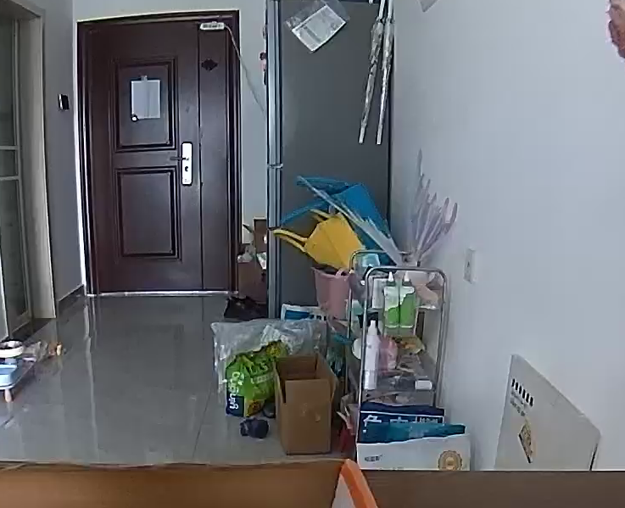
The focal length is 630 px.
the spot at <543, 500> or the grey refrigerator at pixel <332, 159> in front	spot at <543, 500>
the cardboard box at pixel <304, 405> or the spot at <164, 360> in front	cardboard box at pixel <304, 405>
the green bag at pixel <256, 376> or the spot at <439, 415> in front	spot at <439, 415>
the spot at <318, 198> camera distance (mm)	2715
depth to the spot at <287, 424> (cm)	210
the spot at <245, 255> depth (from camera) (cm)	438
